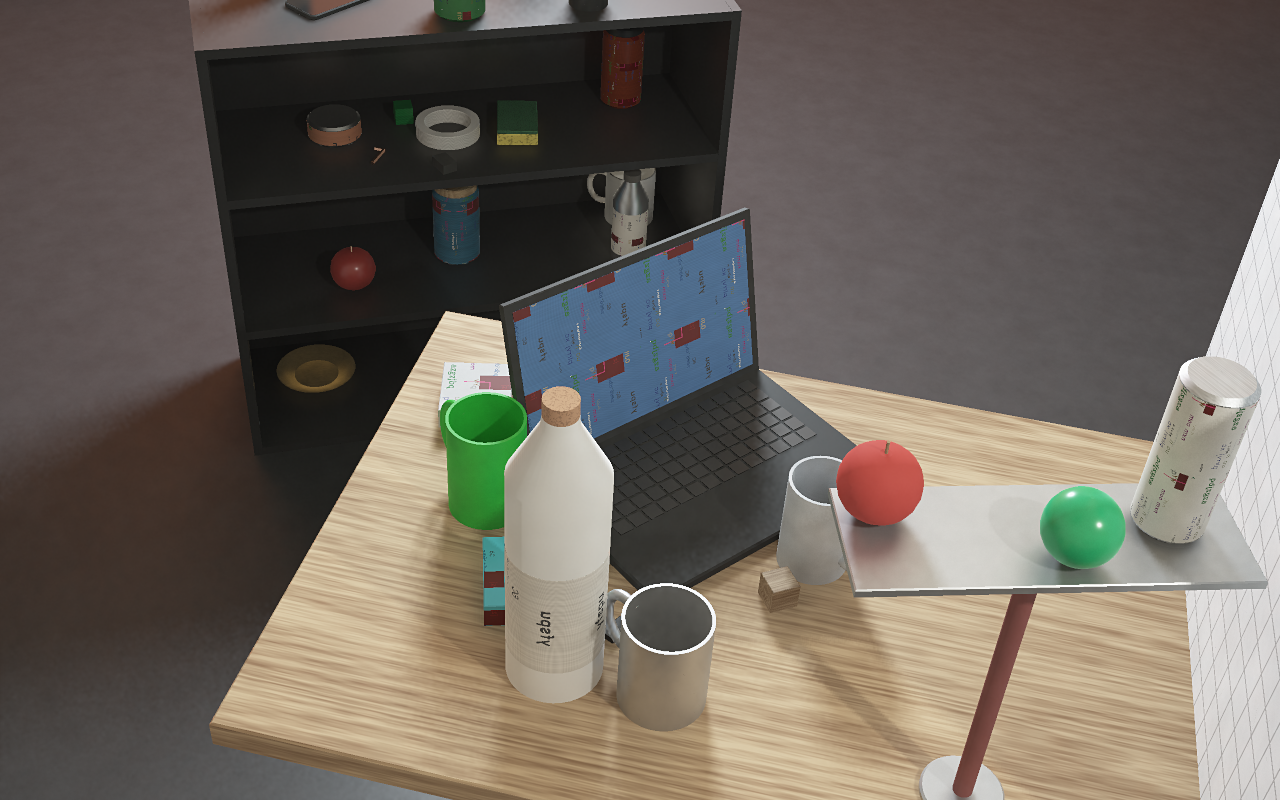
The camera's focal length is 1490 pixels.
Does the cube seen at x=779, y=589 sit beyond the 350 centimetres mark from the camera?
No.
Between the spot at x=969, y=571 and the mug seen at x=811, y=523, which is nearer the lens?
The spot at x=969, y=571.
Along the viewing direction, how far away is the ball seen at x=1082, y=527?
100 centimetres, roughly.
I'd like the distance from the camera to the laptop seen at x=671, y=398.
That's 160 centimetres.
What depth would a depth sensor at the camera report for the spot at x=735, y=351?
Looks like 164 centimetres.
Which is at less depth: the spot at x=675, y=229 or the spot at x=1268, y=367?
Looks like the spot at x=1268, y=367.
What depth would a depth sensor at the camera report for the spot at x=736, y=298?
161 centimetres from the camera.
